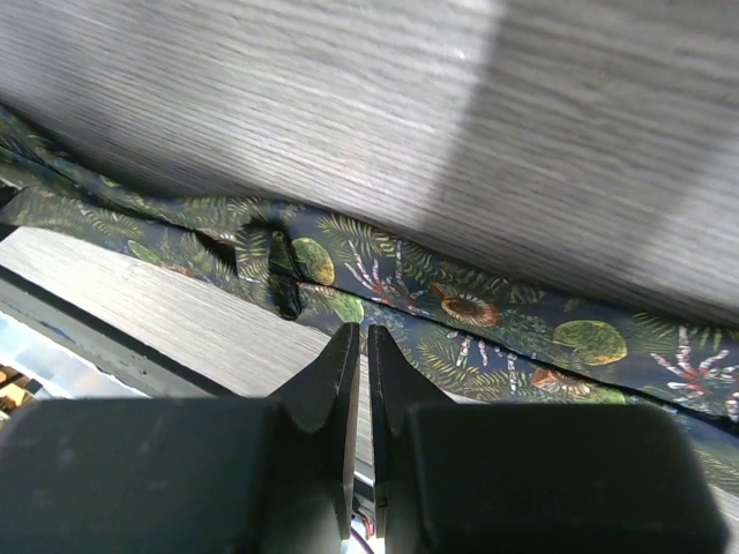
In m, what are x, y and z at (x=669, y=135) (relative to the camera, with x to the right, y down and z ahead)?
(0.055, -0.026, 0.083)

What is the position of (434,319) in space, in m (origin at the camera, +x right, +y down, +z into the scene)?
(0.021, 0.014, 0.148)

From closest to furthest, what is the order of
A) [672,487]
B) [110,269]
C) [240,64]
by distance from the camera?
[672,487], [240,64], [110,269]

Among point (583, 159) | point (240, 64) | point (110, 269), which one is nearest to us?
point (583, 159)

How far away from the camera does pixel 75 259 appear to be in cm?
28.0

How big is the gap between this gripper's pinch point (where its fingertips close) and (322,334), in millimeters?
55

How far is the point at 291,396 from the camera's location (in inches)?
3.32

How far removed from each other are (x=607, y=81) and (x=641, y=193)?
2.5 centimetres

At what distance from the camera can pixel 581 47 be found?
0.080 meters

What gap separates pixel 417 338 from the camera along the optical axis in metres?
0.157

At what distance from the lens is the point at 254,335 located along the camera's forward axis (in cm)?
23.6

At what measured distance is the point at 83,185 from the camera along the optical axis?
18.1 cm

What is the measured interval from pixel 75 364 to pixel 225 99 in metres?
0.530

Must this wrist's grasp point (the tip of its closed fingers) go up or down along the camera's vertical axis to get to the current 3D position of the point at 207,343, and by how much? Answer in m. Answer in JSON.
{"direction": "down", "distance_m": 0.023}

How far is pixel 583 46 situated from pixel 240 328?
0.203m

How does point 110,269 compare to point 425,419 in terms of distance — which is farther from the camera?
point 110,269

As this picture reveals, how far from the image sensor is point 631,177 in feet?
0.300

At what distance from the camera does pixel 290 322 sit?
20.7cm

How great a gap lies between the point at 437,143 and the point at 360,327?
3.16 inches

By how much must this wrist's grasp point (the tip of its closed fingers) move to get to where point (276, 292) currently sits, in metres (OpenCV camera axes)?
(-0.031, -0.012, 0.012)

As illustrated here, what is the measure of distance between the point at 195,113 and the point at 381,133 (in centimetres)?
6.3

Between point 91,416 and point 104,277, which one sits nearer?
point 91,416

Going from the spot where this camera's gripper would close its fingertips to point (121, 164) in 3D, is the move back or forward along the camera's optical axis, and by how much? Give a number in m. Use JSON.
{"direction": "forward", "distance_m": 0.027}

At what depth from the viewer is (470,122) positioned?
99 mm

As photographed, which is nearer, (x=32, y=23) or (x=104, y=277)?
(x=32, y=23)

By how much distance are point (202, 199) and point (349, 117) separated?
67 mm

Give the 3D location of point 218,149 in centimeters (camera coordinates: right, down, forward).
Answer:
(-4.9, -4.1, 14.4)
